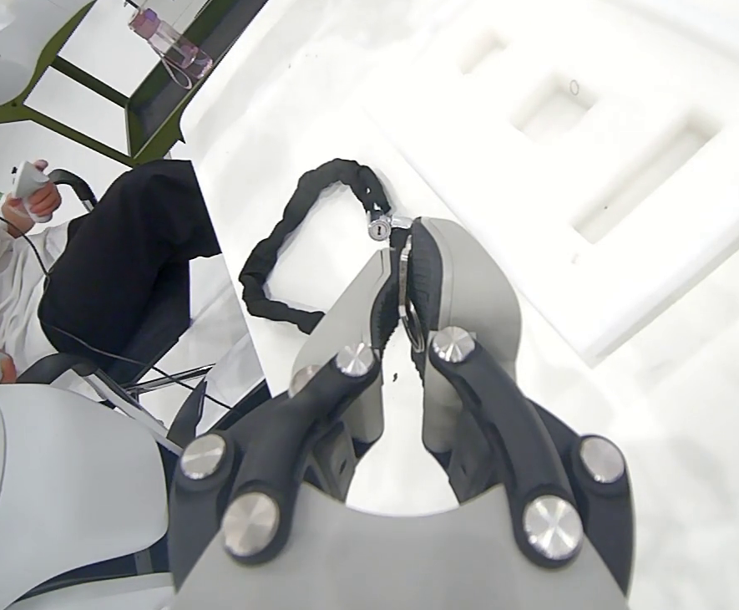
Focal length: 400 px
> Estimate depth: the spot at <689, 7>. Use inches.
8.1 inches
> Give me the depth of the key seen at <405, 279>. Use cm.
11.7 centimeters
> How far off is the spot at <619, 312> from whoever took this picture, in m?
0.209 meters
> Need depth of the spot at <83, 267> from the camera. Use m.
0.747 meters
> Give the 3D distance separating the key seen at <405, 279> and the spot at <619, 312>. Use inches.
6.2 inches
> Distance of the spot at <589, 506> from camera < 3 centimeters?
no
